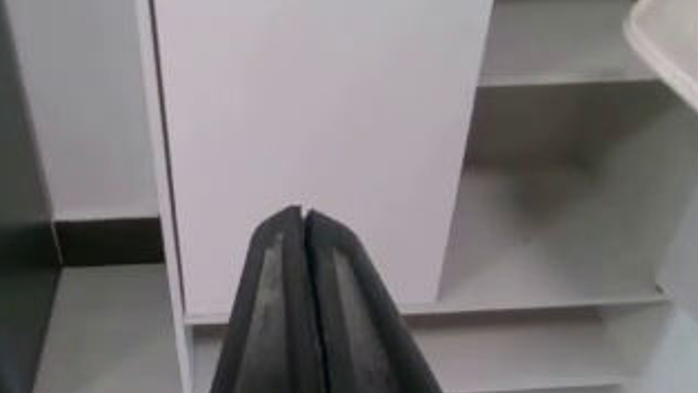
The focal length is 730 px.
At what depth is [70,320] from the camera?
92.3 centimetres

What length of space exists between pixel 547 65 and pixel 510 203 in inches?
10.13

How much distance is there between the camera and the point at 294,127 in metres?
0.634

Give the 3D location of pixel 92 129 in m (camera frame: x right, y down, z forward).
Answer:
(-0.332, -0.087, 0.912)

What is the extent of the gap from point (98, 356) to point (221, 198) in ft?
1.162

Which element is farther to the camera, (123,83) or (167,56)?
(123,83)

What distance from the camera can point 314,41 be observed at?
1.952ft

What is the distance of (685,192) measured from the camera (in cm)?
77.3

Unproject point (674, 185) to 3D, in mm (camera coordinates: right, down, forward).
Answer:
(326, -8, 795)

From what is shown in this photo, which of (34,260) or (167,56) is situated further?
(34,260)

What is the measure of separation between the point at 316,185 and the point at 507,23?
0.948 ft

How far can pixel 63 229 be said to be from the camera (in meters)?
0.980

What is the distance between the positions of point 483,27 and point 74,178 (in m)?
0.590

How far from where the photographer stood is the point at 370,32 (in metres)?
0.599

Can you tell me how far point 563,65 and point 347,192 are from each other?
0.222m

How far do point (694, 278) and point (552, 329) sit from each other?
0.635ft

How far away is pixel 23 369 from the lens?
78.2cm

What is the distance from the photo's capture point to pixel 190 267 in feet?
2.287

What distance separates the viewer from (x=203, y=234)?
679 millimetres

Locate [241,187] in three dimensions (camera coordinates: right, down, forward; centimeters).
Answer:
(-9.9, -0.8, 65.7)
